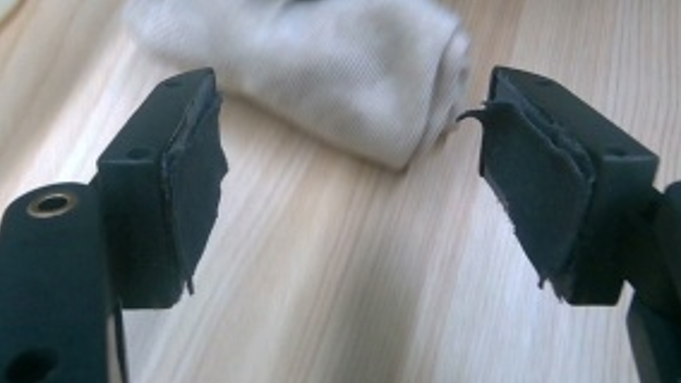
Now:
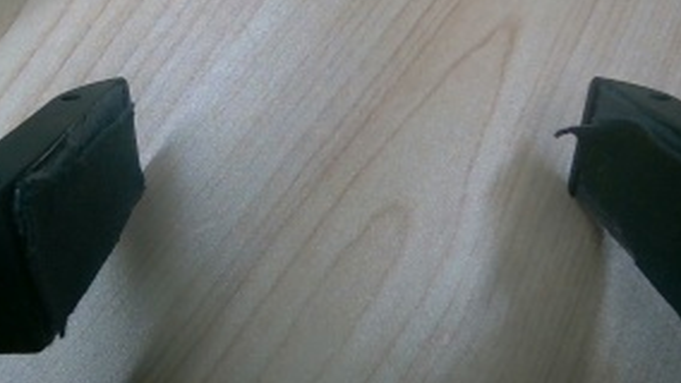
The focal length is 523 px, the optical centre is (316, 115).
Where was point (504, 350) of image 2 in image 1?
out of view
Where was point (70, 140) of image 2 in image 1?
on the gripper
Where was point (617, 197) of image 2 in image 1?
on the gripper
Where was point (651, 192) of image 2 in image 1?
on the gripper
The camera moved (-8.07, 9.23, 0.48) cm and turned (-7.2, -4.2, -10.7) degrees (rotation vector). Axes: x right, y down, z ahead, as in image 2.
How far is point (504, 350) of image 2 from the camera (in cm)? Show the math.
Same point in image 1: out of view, so can't triangulate
Depth ≈ 8.8 cm
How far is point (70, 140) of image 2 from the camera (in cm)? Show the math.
Same point in image 1: it moves with the camera, so can't triangulate
Depth ≈ 7.0 cm
